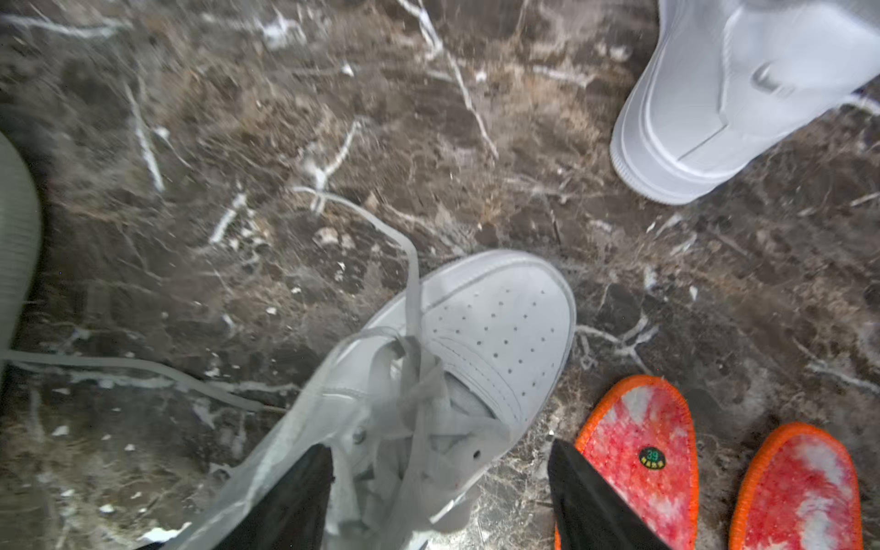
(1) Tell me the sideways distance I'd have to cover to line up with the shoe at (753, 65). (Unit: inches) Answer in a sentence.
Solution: The lateral move that lines the hand up with the shoe at (753, 65) is 5.3 inches right.
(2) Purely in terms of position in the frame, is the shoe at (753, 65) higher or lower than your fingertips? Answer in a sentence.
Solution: In the frame, the shoe at (753, 65) appears higher than the fingertips.
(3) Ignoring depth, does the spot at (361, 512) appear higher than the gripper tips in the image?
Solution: No.
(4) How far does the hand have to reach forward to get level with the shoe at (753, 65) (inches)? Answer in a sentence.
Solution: The gripper's remaining advance to be level with the shoe at (753, 65) is 3.8 inches.
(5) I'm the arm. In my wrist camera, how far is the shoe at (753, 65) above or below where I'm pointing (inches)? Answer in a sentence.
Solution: From the hand camera's perspective, the shoe at (753, 65) is offset from the gripper centerline by 4.2 inches up.
